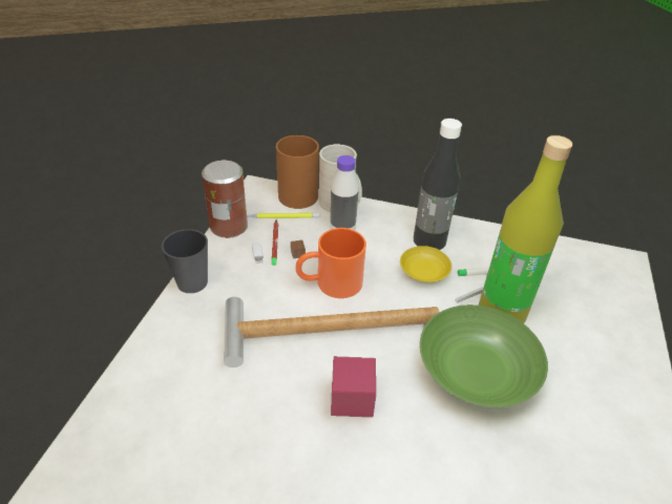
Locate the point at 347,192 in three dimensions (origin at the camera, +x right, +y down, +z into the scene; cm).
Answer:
(1.9, -9.9, 93.0)

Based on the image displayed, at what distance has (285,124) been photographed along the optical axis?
263.8 centimetres

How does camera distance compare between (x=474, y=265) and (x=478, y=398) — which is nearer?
(x=478, y=398)

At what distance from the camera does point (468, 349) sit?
0.804m

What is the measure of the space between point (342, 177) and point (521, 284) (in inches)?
13.06

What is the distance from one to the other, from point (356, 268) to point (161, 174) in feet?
5.462

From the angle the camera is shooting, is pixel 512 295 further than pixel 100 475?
Yes

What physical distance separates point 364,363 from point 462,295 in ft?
0.794

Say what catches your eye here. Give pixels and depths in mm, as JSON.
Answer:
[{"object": "bottle", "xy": [344, 194], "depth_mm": 933}, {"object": "pen", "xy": [285, 215], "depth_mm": 1017}, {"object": "cup", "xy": [190, 267], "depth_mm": 830}, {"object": "bowl", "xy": [483, 356], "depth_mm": 795}]

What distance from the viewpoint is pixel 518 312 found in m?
0.815

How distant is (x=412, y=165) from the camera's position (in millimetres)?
2411

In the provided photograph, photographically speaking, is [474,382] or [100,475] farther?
[474,382]

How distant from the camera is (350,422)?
715 mm

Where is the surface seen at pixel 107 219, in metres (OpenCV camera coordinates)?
(-0.836, -0.117, 2.067)

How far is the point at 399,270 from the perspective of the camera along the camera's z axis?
3.050ft

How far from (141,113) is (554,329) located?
2.343 m

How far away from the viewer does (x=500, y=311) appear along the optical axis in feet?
2.669

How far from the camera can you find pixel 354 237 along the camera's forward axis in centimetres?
87.8
